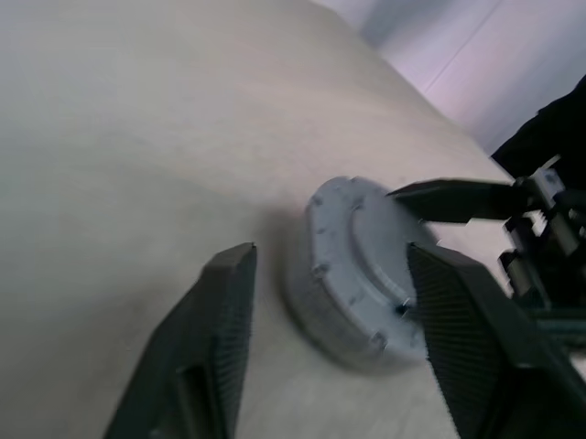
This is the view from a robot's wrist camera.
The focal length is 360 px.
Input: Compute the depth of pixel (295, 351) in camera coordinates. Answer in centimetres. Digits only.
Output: 16.6
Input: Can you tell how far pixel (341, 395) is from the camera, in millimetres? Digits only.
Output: 163
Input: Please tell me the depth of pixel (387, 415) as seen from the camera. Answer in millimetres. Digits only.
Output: 167
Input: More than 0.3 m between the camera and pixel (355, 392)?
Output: No
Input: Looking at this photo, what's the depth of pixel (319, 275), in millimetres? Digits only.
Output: 154
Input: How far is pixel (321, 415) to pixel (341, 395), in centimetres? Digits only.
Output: 1.5
